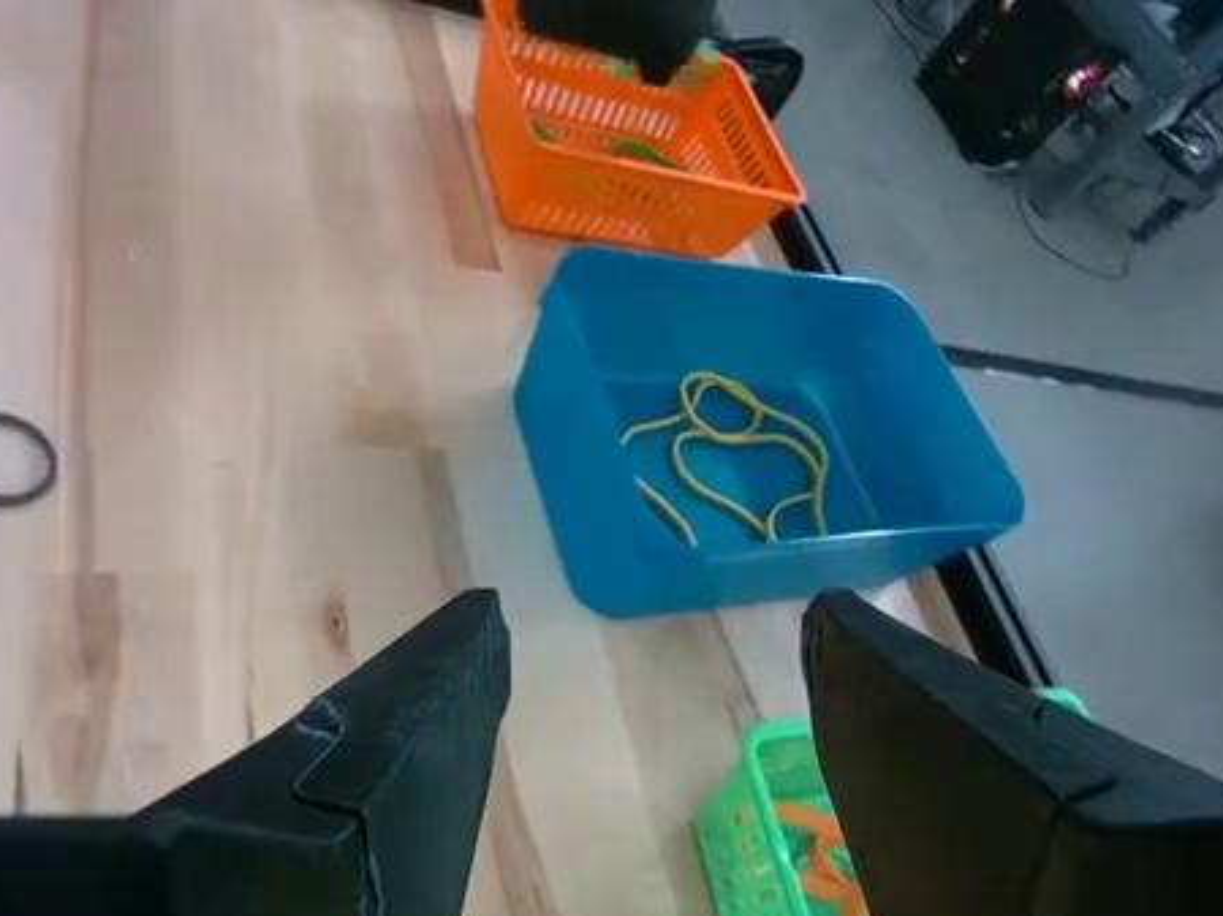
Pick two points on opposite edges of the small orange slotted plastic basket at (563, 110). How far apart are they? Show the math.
Real span: about 15.5 cm
Edge pixels: (477, 109), (783, 154)
Apparent span = sqrt((783 - 477)^2 + (154 - 109)^2) = 309 px
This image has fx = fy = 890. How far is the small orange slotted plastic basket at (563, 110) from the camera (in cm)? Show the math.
Distance = focal length * real span / apparent span = 890 * 15.5 / 309 = 44.6 cm
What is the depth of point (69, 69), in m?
0.35
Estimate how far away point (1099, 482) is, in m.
2.20
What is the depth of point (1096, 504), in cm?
214.0
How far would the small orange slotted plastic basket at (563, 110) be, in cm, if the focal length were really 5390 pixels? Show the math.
Distance = focal length * real span / apparent span = 5390 * 15.5 / 309 = 270.4 cm
